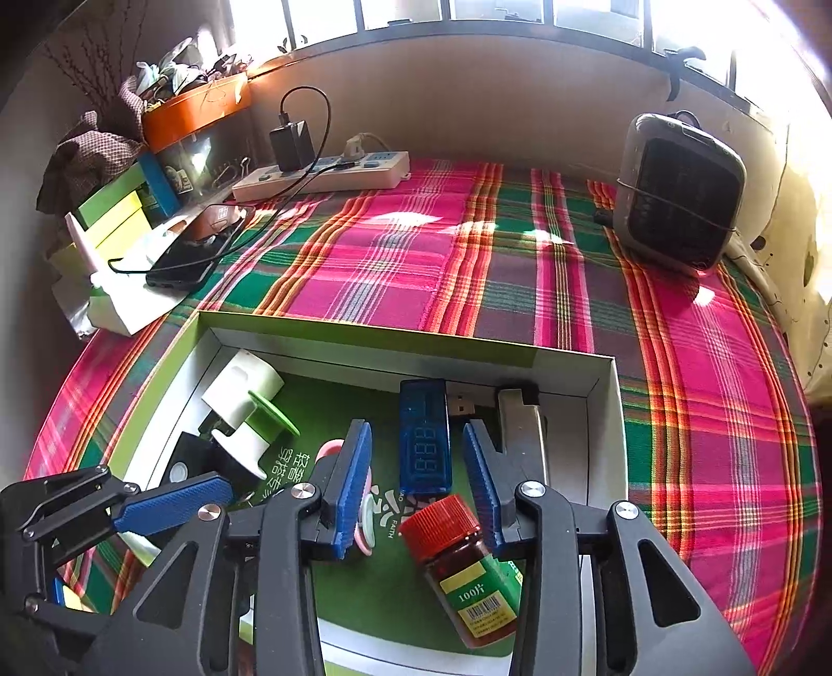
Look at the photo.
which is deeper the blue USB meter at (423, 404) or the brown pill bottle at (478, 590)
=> The blue USB meter.
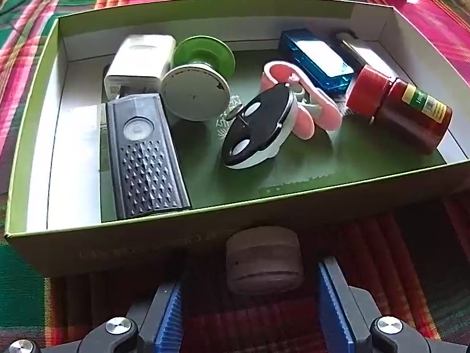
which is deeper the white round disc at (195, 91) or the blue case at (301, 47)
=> The blue case.
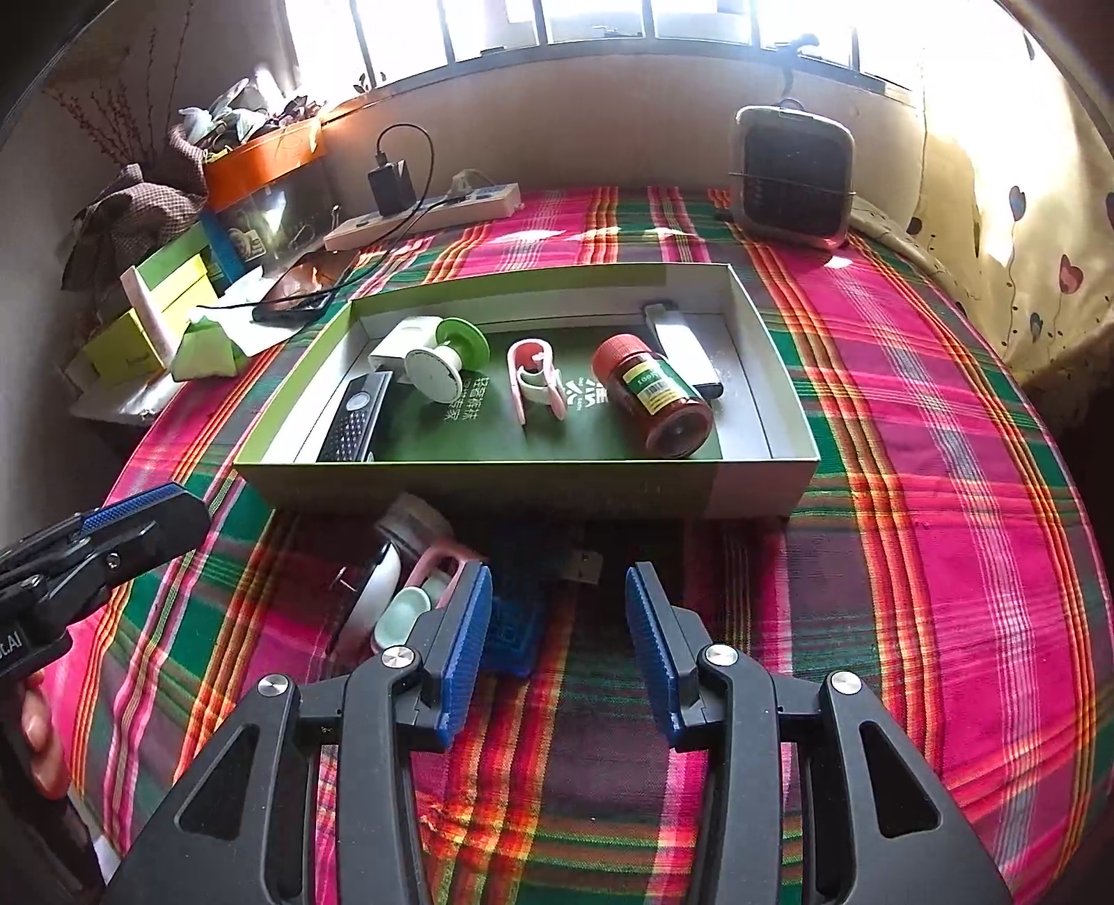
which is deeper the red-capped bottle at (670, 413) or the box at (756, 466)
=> The red-capped bottle.
